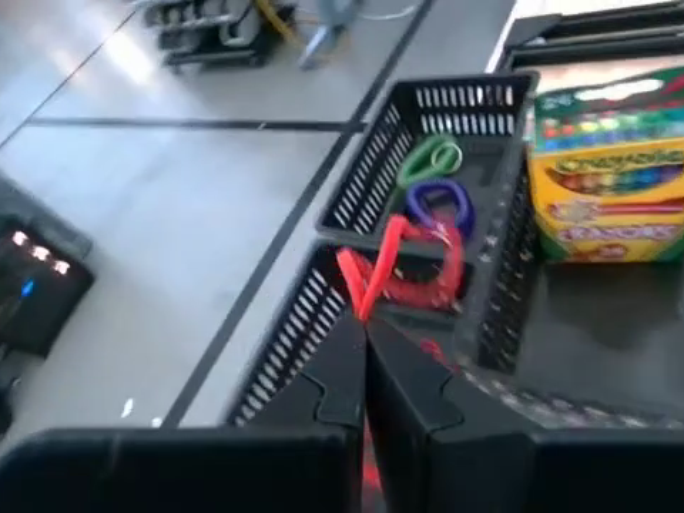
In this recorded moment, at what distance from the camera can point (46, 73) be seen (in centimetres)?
433.2

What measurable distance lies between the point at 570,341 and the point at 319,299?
0.497ft

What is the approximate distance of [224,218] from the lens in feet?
6.852

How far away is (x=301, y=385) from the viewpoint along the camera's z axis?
71 millimetres

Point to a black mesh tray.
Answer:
(433, 116)

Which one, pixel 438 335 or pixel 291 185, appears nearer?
pixel 438 335

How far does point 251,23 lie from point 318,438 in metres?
3.030

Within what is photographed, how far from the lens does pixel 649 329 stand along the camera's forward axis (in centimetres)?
25.0

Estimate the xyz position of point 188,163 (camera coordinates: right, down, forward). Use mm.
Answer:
(-848, -515, 2514)

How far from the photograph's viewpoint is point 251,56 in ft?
9.092

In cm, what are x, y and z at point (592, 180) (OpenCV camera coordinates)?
(12.0, -3.7, 22.8)

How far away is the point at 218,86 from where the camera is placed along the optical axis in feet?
9.511

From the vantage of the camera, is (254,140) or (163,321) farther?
(254,140)

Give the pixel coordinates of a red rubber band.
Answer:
(364, 274)

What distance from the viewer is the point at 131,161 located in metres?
2.793

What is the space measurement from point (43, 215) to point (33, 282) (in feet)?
1.213

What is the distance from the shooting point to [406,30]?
2.393 m

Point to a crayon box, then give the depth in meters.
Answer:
(616,170), 0.219 meters

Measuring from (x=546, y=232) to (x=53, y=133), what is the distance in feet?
14.056
